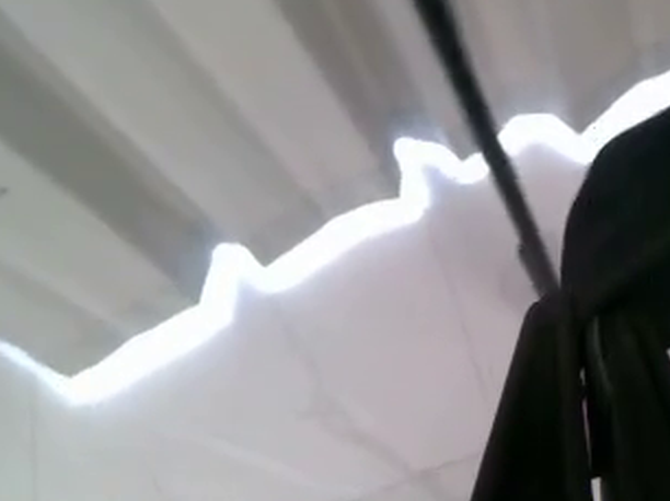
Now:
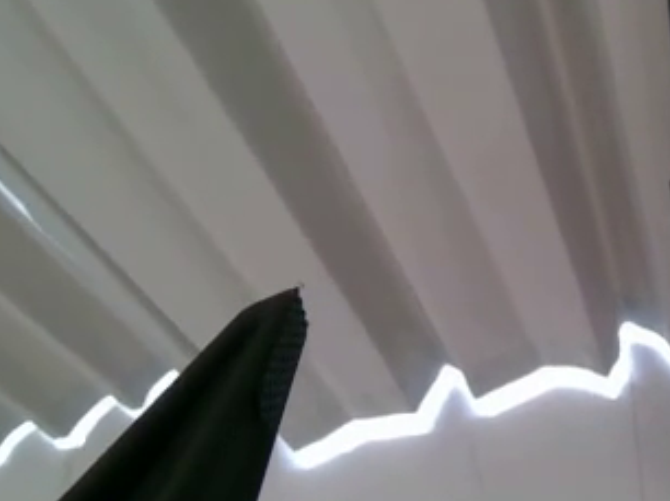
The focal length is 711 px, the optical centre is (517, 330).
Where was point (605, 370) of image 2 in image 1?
[394, 193]
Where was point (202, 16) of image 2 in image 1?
out of view
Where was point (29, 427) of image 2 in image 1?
out of view
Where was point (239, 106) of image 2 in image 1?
out of view
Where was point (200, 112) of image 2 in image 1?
out of view
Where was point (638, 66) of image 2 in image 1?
out of view
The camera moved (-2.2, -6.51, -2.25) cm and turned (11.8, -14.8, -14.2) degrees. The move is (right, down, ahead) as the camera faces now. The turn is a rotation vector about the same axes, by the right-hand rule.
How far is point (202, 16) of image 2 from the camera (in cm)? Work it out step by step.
Match in image 1: out of view, so can't triangulate
Depth by eye: about 81.7 cm
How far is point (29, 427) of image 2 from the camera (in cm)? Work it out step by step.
Match in image 1: out of view, so can't triangulate
Depth by eye: about 158.8 cm
